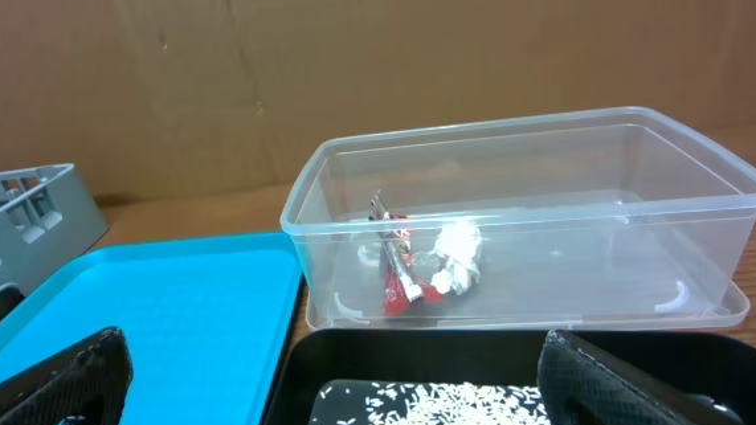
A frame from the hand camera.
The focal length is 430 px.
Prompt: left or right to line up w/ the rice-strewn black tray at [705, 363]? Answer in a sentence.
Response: Measured against the claw, the rice-strewn black tray at [705, 363] lies right.

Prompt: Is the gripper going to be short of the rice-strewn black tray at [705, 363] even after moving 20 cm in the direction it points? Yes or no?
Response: No.

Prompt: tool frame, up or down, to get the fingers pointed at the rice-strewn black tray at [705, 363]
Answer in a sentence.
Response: In the gripper's own frame, the vertical direction toward the rice-strewn black tray at [705, 363] is down.

